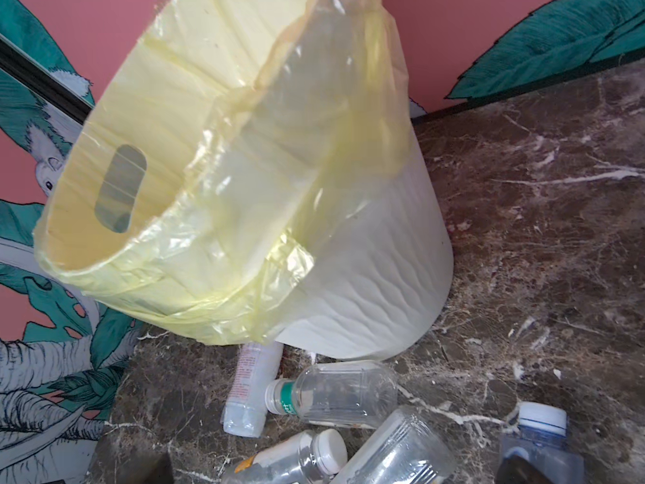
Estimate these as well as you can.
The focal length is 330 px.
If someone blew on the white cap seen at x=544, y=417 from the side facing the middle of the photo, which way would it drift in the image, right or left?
Right.

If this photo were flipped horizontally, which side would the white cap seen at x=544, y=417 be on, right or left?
Left.

